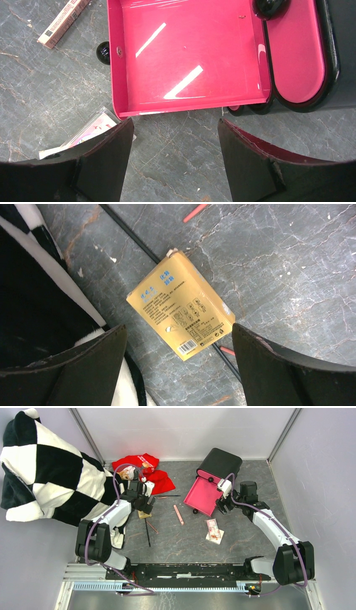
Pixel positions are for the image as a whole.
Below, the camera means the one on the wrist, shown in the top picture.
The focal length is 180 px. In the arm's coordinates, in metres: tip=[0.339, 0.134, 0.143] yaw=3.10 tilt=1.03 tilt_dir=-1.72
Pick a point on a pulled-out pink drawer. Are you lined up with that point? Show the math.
Pulled-out pink drawer: pixel (188, 54)
Where the gripper would land, going straight down: (160, 124)
Offset right in the picture ~ 0.032 m
Offset up in the picture ~ 0.091 m
Picture right, in the arm's axes = (cos(yaw), sin(yaw)) = (cos(3.10), sin(3.10)) = (-0.999, 0.042)
Picture up, in the arm's axes = (-sin(yaw), cos(yaw)) = (-0.042, -0.999)
Move = offset right * picture right + offset up * picture up = 0.032 * (-0.999, 0.042) + 0.091 * (-0.042, -0.999) = (-0.036, -0.090) m
Goal = tip + move = (0.339, 0.134) + (-0.036, -0.090) = (0.303, 0.044) m
Length of the move = sqrt((-0.036)**2 + (-0.090)**2) = 0.097 m
Lined up (within 0.02 m)? 0.097 >= 0.02, so no
